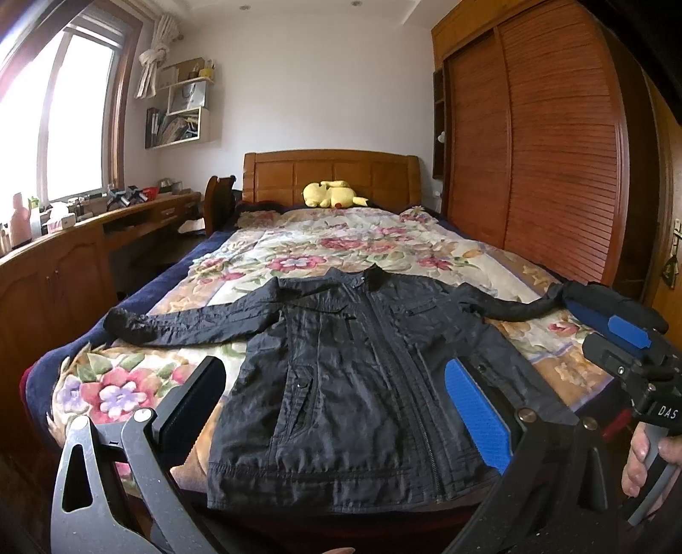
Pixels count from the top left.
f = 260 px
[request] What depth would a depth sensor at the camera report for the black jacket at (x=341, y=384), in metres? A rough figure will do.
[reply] Around 0.4 m.
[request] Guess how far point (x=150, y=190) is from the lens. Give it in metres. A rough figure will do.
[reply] Around 1.4 m.
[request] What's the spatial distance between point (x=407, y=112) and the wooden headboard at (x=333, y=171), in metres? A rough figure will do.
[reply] Around 0.8 m.
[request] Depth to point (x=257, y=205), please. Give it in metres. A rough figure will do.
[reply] Around 1.7 m.
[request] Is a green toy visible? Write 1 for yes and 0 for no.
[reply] 0
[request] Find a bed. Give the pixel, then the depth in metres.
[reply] (x=533, y=273), 0.7 m
